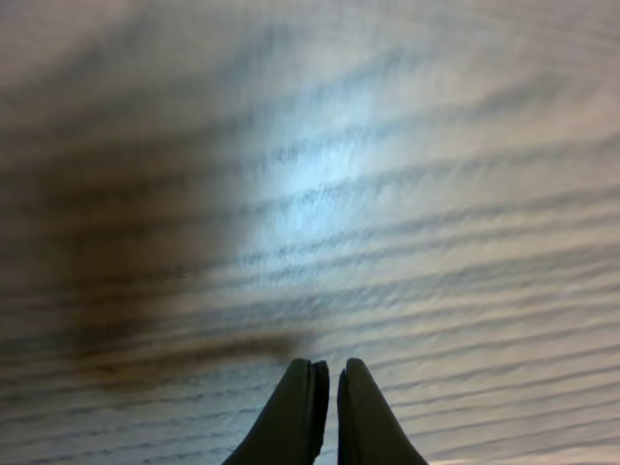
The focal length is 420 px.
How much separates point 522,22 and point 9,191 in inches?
5.97

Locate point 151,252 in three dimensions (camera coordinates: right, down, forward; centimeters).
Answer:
(-4.0, 0.5, 10.6)

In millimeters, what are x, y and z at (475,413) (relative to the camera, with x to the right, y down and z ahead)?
(55, 60, 137)

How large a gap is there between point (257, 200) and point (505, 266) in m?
0.084

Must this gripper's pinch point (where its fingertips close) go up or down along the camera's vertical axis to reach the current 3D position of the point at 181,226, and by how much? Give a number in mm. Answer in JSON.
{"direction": "up", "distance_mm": 35}

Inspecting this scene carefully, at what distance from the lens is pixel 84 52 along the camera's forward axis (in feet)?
0.325

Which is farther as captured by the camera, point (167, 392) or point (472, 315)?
point (472, 315)

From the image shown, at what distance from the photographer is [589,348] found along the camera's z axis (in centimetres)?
14.6

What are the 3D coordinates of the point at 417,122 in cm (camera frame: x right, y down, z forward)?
(3.2, -3.3, 12.3)

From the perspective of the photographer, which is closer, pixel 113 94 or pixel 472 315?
pixel 113 94

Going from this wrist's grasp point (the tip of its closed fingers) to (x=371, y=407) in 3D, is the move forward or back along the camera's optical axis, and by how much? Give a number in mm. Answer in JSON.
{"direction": "back", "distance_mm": 27}

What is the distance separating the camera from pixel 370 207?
120mm

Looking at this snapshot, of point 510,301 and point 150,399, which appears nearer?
point 150,399

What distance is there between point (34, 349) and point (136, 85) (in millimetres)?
68

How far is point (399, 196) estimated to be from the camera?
0.123 metres

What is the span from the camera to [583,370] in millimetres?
147

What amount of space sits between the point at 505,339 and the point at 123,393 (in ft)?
0.382

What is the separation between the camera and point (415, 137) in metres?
0.123

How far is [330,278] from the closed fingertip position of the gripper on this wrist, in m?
0.031

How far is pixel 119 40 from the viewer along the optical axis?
0.101m

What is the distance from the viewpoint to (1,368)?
0.100 meters

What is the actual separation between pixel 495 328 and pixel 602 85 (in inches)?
3.56

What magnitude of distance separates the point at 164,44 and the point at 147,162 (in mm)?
29

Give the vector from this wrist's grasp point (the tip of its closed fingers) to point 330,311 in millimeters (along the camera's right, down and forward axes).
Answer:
(5, -11, 24)

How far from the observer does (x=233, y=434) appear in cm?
11.5
